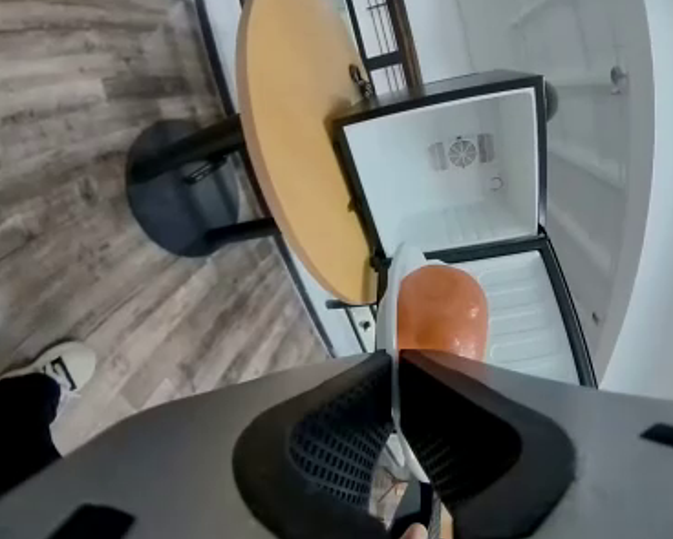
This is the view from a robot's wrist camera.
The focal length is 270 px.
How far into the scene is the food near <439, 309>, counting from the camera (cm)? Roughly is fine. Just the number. 12
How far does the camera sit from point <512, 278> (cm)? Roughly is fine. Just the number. 56
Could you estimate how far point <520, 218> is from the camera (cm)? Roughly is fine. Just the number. 64
